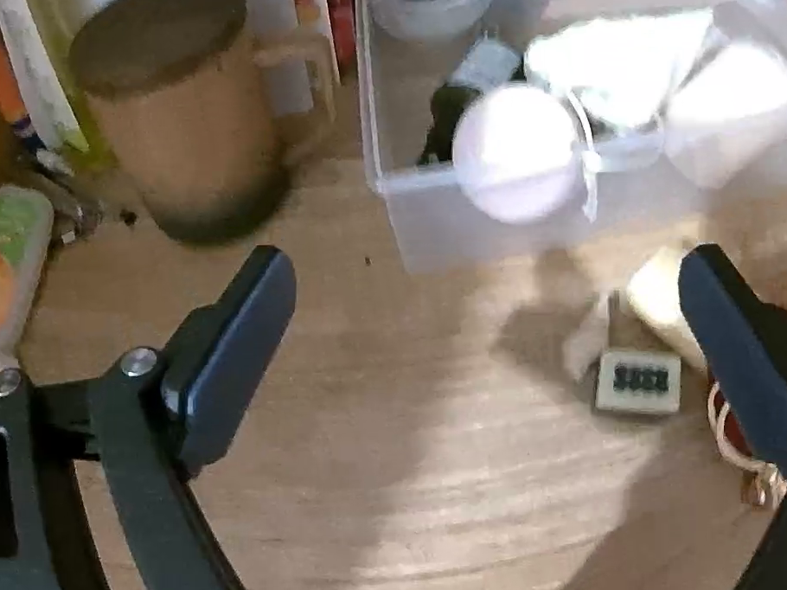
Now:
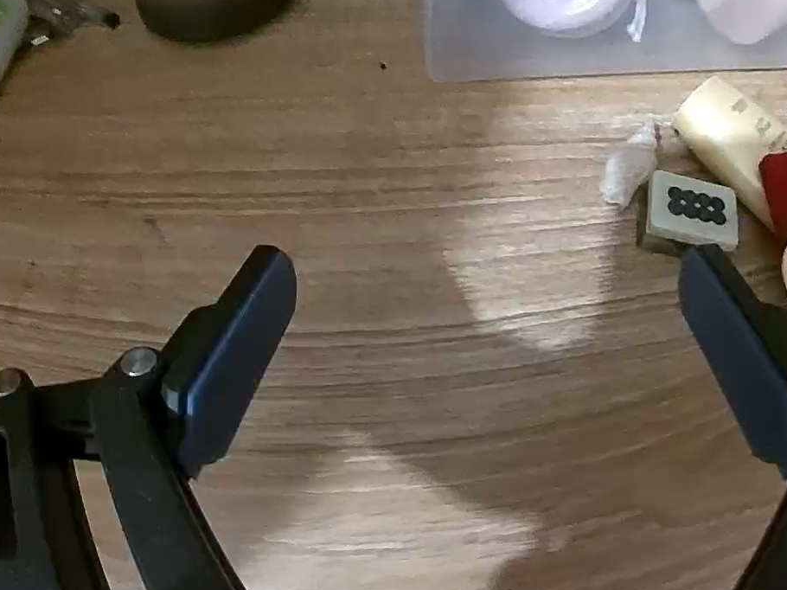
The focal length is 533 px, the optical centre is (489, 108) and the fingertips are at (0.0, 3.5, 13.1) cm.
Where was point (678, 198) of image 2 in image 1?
[624, 376]
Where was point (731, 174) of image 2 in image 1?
[675, 340]
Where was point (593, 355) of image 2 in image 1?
[551, 506]
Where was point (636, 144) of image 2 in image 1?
[590, 320]
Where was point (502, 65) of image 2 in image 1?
[473, 250]
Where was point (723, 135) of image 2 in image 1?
[667, 308]
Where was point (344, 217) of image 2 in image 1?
[342, 407]
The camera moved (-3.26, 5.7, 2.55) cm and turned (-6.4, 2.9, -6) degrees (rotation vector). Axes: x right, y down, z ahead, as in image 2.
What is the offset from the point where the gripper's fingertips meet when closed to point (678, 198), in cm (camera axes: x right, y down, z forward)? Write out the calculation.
In image 1: (624, 376)
Lens distortion: too large to triangulate
Depth ~ 17.5 cm
Right of the camera ~ 6.6 cm
Down from the camera ~ 3.1 cm
Offset = (right, down, depth) - fingertips = (6.6, 3.1, 17.5) - (0.0, 3.5, 13.1) = (6.6, -0.4, 4.4) cm
Is that point where the fingertips would close? no
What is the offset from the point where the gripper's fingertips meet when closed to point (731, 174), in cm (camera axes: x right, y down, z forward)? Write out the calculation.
In image 1: (675, 340)
Lens distortion: large, but it has little effect on this depth
With the camera's turn undone = (675, 340) rotated by (6.4, -2.9, 6) degrees = (618, 285)
Disparity in x = 618 - 731 = -113 px
Pixels from centre = 618 - 489 = 129 px
Depth = (focal length * move right - pixels from centre * move ahead) / disparity = (533 * (-3.26) - 129 * 2.55) / (-113) = (-1737.58 - 328.95) / (-113) = -2066.53 / (-113) = 18.3 cm
Right of the camera ~ 9.0 cm
Down from the camera ~ 2.4 cm
Offset = (right, down, depth) - fingertips = (9.0, 2.4, 18.3) - (0.0, 3.5, 13.1) = (9.0, -1.1, 5.2) cm
Is that point where the fingertips would close? no
